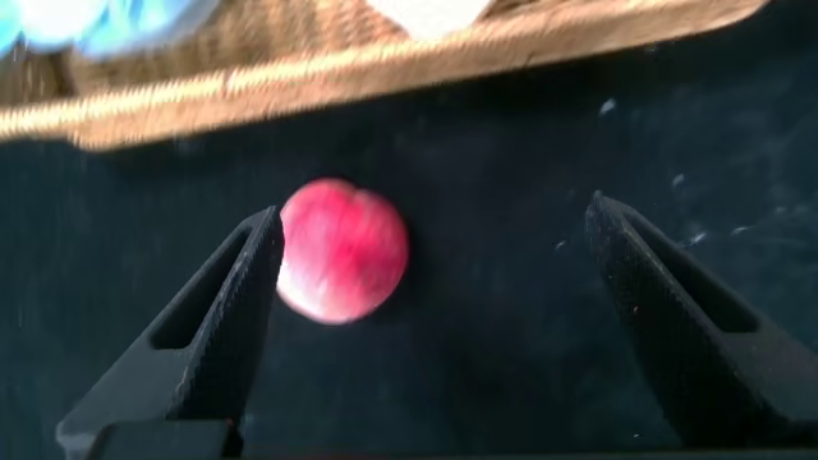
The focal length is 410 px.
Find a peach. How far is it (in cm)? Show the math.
Pixel: (341, 249)
Edges: (341, 324), (346, 182)
Size in the image = √((346 - 341)² + (324 - 182)²) = 142 px
Actual size ≈ 6.7 cm
Distance = focal length × actual size / size in the image = 410 × 6.7 / 142 = 19.3 cm
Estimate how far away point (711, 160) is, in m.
0.229
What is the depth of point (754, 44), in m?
0.220
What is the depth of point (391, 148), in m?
0.236
